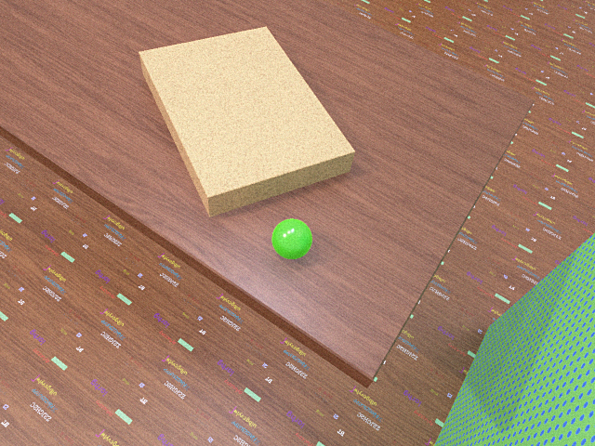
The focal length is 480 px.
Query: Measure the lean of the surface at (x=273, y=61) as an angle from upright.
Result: 90 deg
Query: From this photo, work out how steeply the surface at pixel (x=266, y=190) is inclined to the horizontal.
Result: 90 deg
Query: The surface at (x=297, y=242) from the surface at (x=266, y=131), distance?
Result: 15.6 centimeters
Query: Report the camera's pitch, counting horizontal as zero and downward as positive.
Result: 55 deg
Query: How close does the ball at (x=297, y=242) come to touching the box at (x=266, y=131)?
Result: 5.1 centimeters
